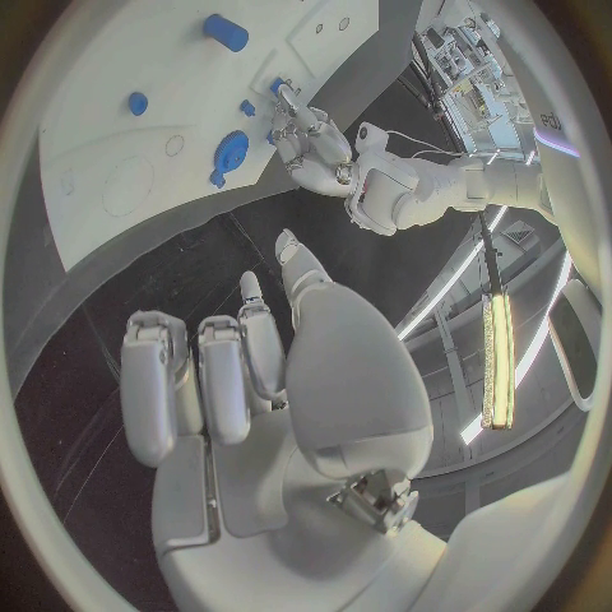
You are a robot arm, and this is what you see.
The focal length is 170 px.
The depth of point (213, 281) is 30.2 inches.
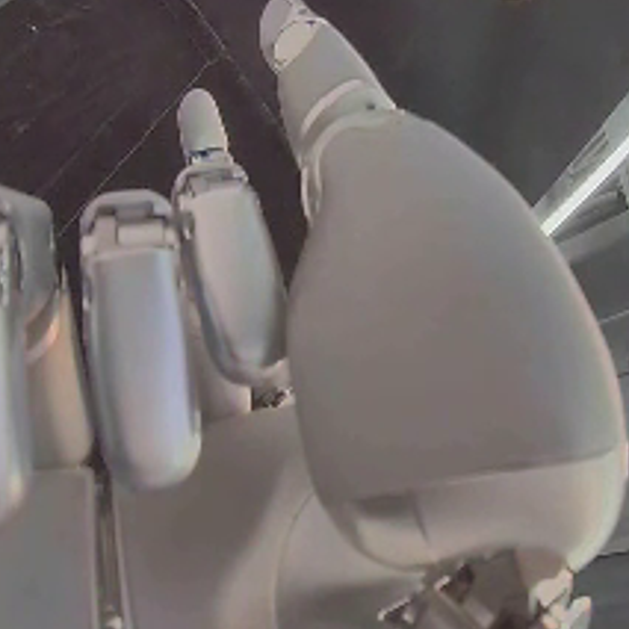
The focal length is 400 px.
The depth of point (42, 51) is 23.2 inches.
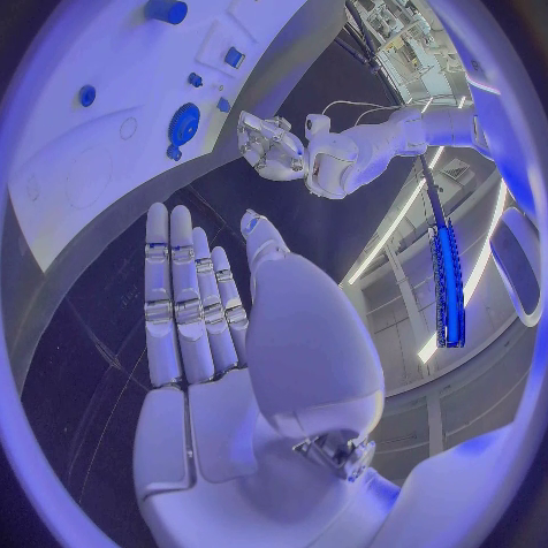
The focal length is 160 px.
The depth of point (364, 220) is 46.0 inches.
